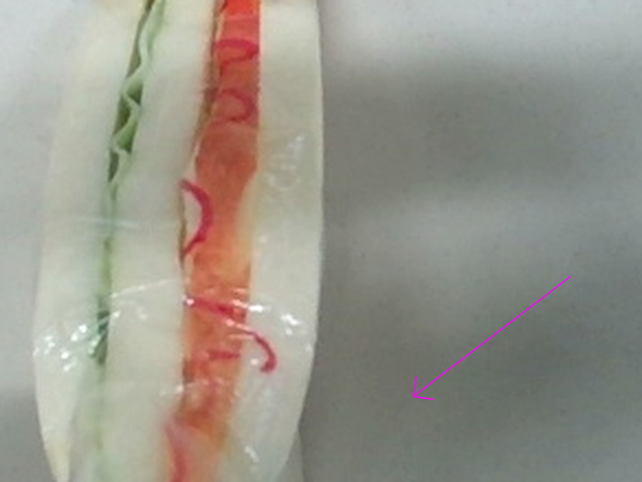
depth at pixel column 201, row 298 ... 14 centimeters.
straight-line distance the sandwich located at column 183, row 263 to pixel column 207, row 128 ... 3 centimeters.
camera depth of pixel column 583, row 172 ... 20 centimeters.
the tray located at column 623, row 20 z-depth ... 19 centimeters.
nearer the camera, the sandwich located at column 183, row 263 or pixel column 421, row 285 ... The sandwich located at column 183, row 263.
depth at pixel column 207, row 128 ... 15 centimeters.
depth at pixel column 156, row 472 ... 12 centimeters.
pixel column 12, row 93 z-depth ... 19 centimeters.
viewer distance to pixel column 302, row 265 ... 14 centimeters.
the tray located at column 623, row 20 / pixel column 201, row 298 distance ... 12 centimeters.
